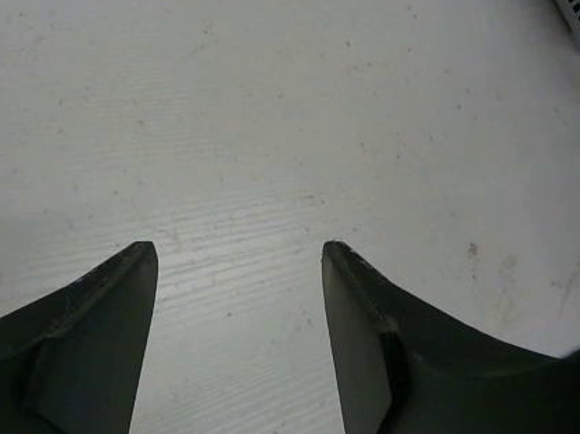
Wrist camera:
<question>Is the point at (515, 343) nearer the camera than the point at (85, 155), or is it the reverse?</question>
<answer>point at (85, 155)</answer>
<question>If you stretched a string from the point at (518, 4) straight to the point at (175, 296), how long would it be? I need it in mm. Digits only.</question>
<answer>401</answer>
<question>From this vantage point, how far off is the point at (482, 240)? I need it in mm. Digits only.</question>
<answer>359</answer>
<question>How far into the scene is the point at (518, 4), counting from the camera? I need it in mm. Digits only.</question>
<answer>475</answer>
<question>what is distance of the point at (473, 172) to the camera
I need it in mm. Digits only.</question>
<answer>377</answer>
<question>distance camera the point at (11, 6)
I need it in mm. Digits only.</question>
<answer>270</answer>
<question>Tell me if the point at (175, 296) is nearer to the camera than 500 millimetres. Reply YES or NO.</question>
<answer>YES</answer>
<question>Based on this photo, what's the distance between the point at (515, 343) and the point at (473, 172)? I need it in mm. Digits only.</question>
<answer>114</answer>
